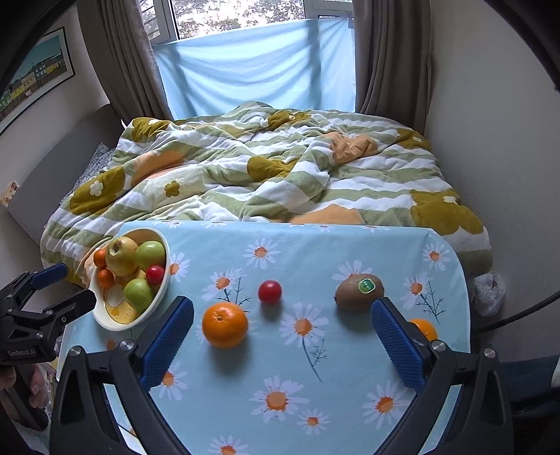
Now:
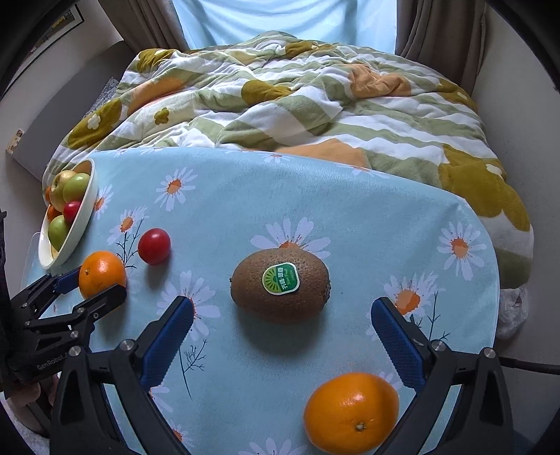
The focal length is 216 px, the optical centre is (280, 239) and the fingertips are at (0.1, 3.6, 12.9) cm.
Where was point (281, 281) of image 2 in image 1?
[367, 286]
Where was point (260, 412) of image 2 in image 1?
[368, 370]
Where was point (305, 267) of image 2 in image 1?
[373, 279]
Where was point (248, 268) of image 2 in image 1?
[349, 286]
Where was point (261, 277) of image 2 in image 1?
[358, 288]
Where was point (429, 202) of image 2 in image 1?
[414, 237]
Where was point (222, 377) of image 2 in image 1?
[340, 357]
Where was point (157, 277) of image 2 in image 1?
[273, 313]
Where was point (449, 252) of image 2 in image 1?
[430, 260]
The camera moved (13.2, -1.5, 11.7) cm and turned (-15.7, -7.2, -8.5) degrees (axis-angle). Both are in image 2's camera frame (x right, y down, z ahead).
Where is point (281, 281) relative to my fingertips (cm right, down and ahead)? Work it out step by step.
Match in image 1: (367, 286)
Lens distortion: too large to triangulate
Depth by eye ≈ 12.1 cm
Right of the camera = (x − centre x) × depth / focal length = (281 − 280) × 12.1 / 216 = 0.1 cm
Down from the camera = (y − centre y) × depth / focal length = (281 − 239) × 12.1 / 216 = 2.4 cm
From the fingertips = (right, down, depth) − fingertips = (0.1, 2.4, 12.1) − (0.1, 3.6, 12.9) = (0.0, -1.2, -0.8) cm
Between the fingers? maybe
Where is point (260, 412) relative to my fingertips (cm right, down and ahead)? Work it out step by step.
Match in image 1: (368, 370)
Lens distortion: too large to triangulate
Depth by eye ≈ 12.1 cm
Right of the camera ≈ -1.5 cm
Down from the camera ≈ 12.9 cm
From the fingertips = (right, down, depth) − fingertips = (-1.5, 12.9, 12.1) − (0.1, 3.6, 12.9) = (-1.6, 9.3, -0.8) cm
Between the fingers? no
